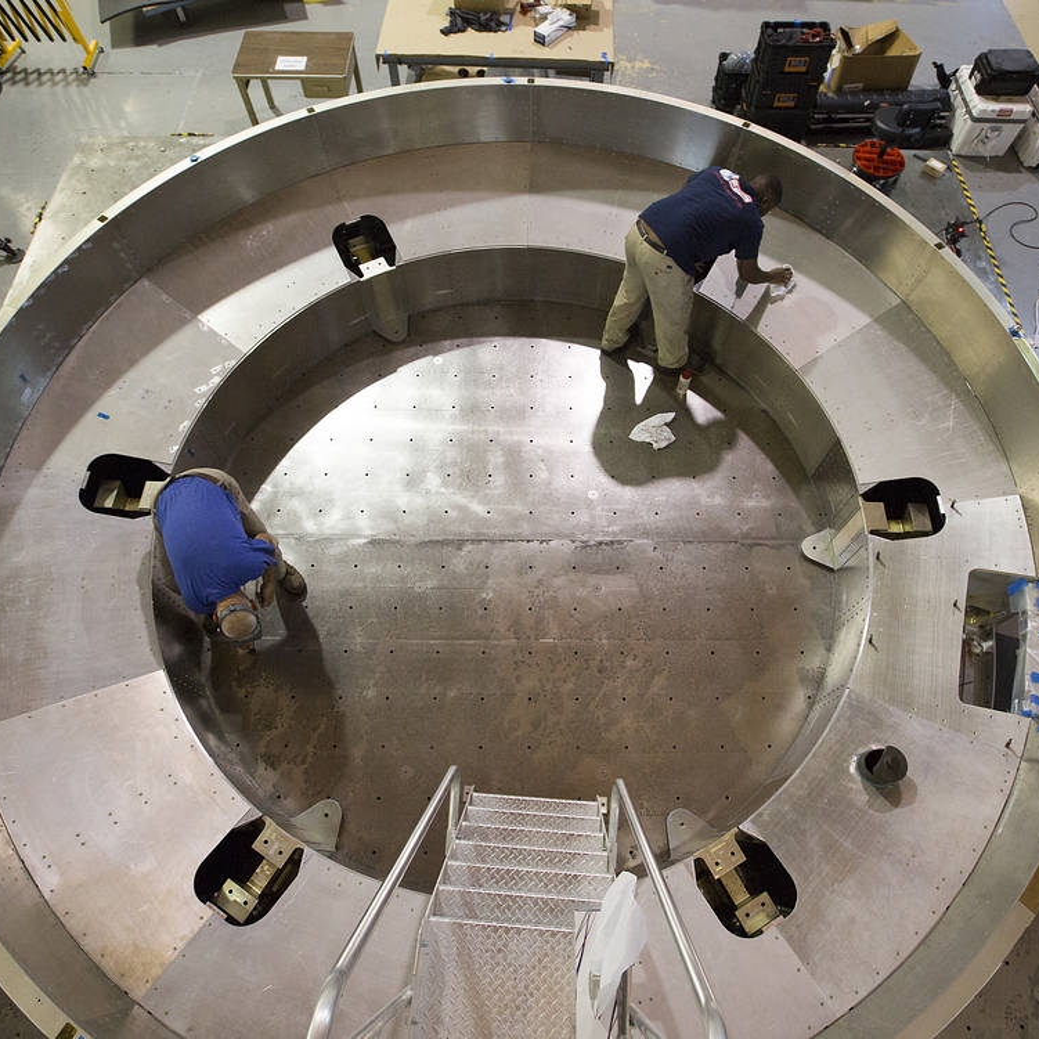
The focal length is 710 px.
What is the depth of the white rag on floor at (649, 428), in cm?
525.0
